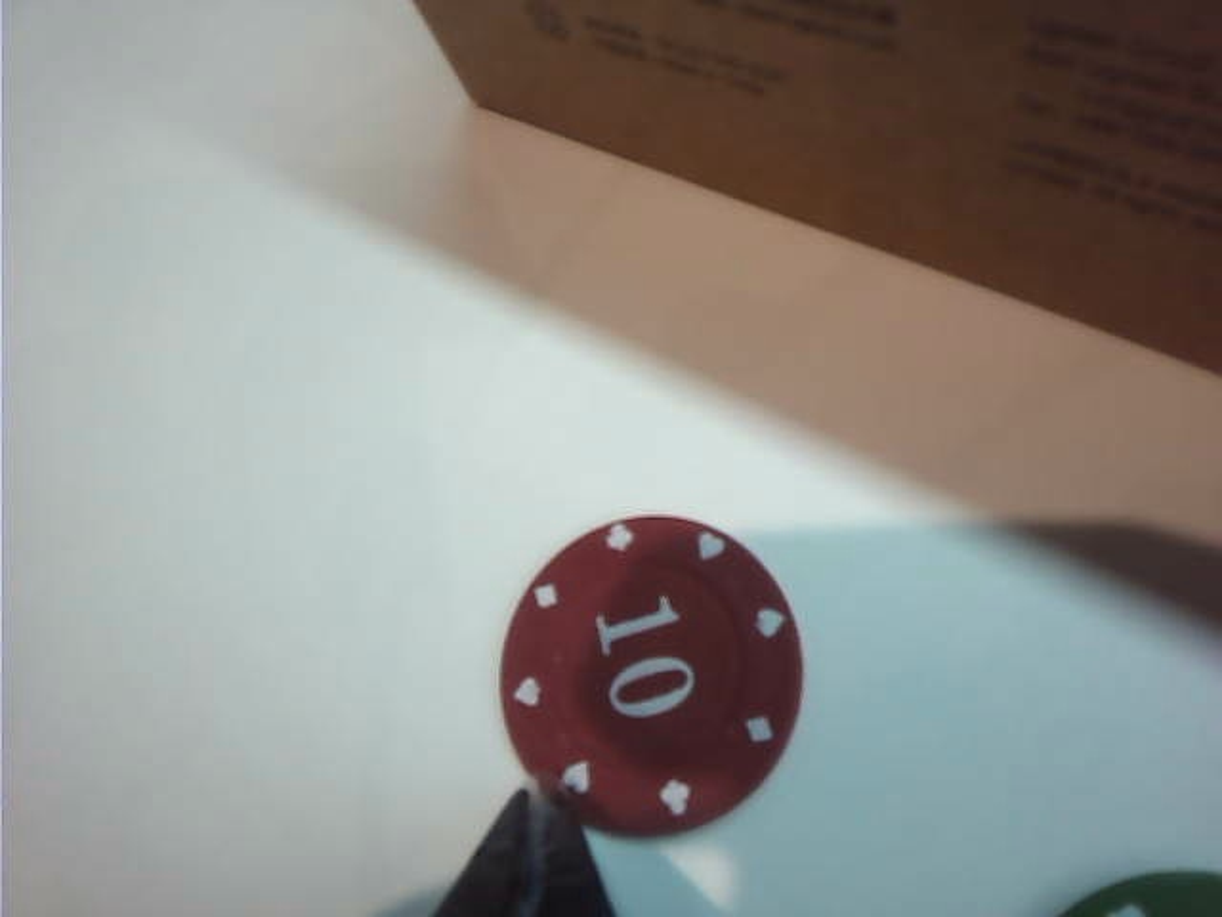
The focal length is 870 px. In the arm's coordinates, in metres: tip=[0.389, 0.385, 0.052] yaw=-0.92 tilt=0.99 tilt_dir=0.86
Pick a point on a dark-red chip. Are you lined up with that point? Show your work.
Dark-red chip: pixel (650, 673)
Where the gripper would land if it went straight down: (577, 797)
Error right in the image ≈ 0.009 m
Error up in the image ≈ 0.015 m
Image right, in the arm's axes = (cos(yaw), sin(yaw)) = (cos(-0.92), sin(-0.92)) = (0.606, -0.796)
Image up, in the arm's axes = (-sin(yaw), cos(yaw)) = (0.796, 0.606)
Move = error right × image right + error up × image up = 0.009 × (0.606, -0.796) + 0.015 × (0.796, 0.606) = (0.017, 0.002) m
Goal = tip + move = (0.389, 0.385) + (0.017, 0.002) = (0.406, 0.387) m
Length of the move = √(0.017² + 0.002²) = 0.017 m
Lined up (within 0.02 m)? 0.017 < 0.02, so yes
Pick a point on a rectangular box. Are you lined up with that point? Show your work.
Rectangular box: pixel (860, 115)
Where the gripper would land if it went straight down: (577, 797)
Error right in the image ≈ 0.040 m
Error up in the image ≈ 0.071 m
Image right, in the arm's axes = (cos(yaw), sin(yaw)) = (cos(-0.92), sin(-0.92)) = (0.606, -0.796)
Image up, in the arm's axes = (-sin(yaw), cos(yaw)) = (0.796, 0.606)
Move = error right × image right + error up × image up = 0.040 × (0.606, -0.796) + 0.071 × (0.796, 0.606) = (0.081, 0.011) m
Goal = tip + move = (0.389, 0.385) + (0.081, 0.011) = (0.470, 0.396) m
Length of the move = √(0.081² + 0.011²) = 0.082 m
Lined up (within 0.02 m)? 0.082 ≥ 0.02, so no
